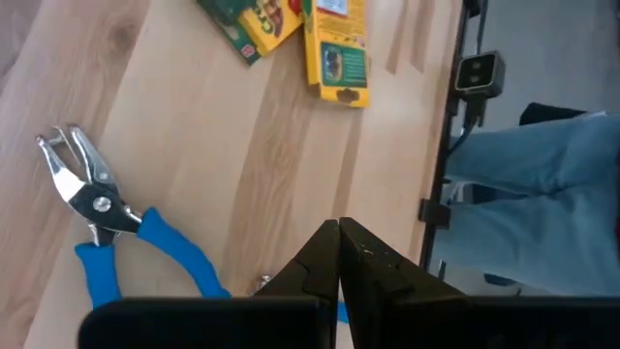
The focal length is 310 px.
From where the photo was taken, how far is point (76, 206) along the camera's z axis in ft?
0.540

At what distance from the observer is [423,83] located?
35.8 cm

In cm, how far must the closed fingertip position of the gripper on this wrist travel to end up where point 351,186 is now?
18.4

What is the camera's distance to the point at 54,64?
16.2cm

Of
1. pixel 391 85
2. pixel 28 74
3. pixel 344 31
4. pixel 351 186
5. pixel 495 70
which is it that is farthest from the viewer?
pixel 495 70

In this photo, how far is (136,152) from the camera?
0.609ft

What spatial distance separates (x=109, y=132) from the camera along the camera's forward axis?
0.178 metres

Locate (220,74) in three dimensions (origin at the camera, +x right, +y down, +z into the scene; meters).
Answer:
(-0.063, -0.071, 0.216)

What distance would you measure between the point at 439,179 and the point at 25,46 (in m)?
0.377

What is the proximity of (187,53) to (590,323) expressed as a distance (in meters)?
0.224

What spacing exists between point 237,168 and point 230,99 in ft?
0.160

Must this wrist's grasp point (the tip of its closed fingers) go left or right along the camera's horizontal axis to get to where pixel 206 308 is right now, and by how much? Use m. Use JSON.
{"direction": "left", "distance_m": 0.022}

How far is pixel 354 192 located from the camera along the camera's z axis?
0.965ft

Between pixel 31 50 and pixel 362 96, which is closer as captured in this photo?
pixel 31 50

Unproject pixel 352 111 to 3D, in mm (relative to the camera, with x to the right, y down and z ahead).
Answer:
(37, -61, 291)

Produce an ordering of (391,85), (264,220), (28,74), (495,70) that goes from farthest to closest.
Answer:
(495,70) > (391,85) > (264,220) > (28,74)

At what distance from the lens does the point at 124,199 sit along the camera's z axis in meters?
0.182

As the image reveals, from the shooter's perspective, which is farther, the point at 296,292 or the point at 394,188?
the point at 394,188

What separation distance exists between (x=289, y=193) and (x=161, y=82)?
4.66 inches

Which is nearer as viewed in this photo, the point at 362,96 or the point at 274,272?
the point at 274,272

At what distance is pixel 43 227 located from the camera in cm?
16.0

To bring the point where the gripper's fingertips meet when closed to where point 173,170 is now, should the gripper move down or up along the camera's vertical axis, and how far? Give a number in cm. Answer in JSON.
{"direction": "up", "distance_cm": 2.4}

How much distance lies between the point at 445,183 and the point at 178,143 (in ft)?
1.046

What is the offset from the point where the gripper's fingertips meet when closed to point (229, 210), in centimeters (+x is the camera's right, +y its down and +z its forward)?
(-6.9, 0.4, 11.1)

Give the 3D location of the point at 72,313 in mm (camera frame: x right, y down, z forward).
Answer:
(-130, 73, 168)

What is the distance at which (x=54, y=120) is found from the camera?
6.40 inches

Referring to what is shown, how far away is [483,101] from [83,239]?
405mm
